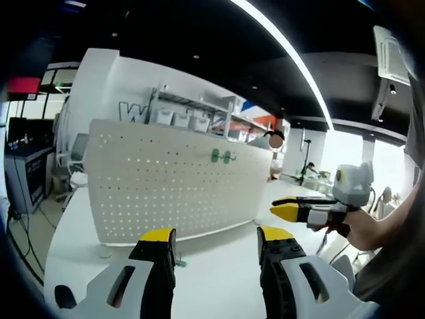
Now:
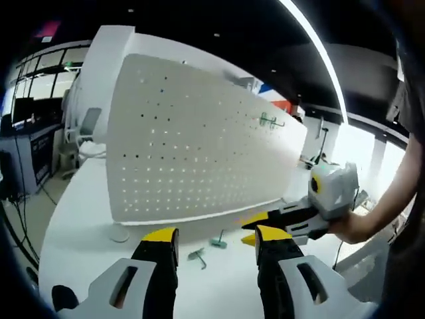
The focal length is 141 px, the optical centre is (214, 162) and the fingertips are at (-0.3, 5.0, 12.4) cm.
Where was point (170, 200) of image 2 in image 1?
[149, 221]
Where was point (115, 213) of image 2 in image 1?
[101, 236]
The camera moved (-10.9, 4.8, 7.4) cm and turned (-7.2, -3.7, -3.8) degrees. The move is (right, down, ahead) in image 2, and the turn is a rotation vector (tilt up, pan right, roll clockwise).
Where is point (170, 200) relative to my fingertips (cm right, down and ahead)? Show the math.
In image 1: (149, 221)
Lens distortion: too large to triangulate
Depth ≈ 31.5 cm
Right of the camera ≈ -10.4 cm
Down from the camera ≈ 9.0 cm
From the fingertips = (right, down, depth) − fingertips = (-10.4, 9.0, 31.5) − (-0.3, 5.0, 12.4) = (-10.1, 4.0, 19.1) cm
If I closed now, would that point be between the fingertips? no
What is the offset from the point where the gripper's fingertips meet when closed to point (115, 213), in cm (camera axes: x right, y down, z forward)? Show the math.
In image 1: (101, 236)
Lens distortion: too large to triangulate
Depth ≈ 24.8 cm
Right of the camera ≈ -22.8 cm
Down from the camera ≈ 11.8 cm
From the fingertips = (right, down, depth) − fingertips = (-22.8, 11.8, 24.8) − (-0.3, 5.0, 12.4) = (-22.5, 6.8, 12.4) cm
If I closed now, would that point be between the fingertips? no
